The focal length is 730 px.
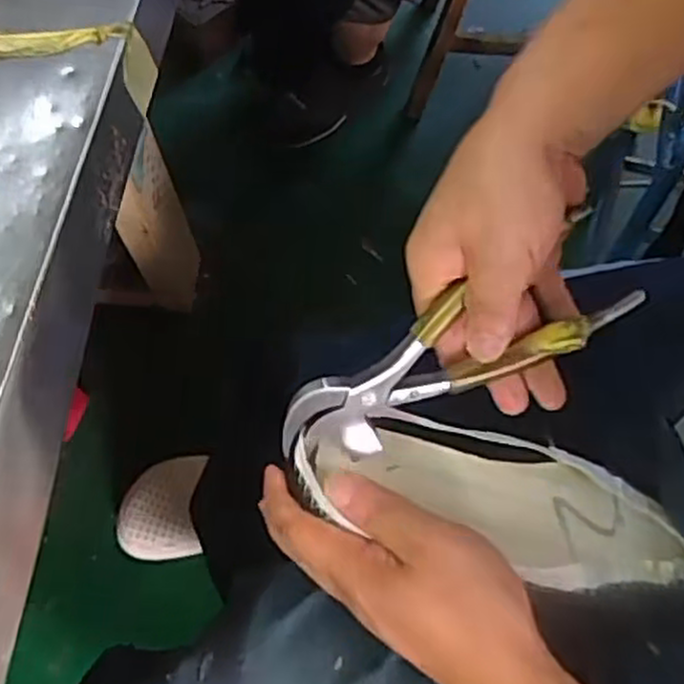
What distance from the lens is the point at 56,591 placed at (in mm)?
932

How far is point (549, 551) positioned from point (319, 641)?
0.132 m

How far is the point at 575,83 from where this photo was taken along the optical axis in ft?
1.089

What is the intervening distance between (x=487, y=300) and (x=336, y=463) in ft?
0.403

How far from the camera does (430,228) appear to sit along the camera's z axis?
367 mm

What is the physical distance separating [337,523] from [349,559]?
0.064ft

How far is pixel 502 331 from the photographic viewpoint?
0.367 meters

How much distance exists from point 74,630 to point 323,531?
66.7 cm

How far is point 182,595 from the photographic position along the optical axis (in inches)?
38.52

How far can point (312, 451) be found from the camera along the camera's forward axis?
0.411 meters

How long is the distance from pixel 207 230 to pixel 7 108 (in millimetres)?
740

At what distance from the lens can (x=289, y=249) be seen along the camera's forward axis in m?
1.150

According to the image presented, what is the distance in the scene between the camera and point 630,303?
39.5cm

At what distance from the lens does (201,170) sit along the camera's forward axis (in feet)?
3.786

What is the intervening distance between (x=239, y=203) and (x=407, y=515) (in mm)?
864

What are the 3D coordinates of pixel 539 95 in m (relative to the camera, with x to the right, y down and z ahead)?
(0.089, -0.116, 0.328)

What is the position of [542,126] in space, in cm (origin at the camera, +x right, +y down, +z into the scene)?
(9.0, -10.1, 33.0)

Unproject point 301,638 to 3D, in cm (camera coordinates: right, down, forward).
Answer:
(-2.7, 15.1, 44.9)
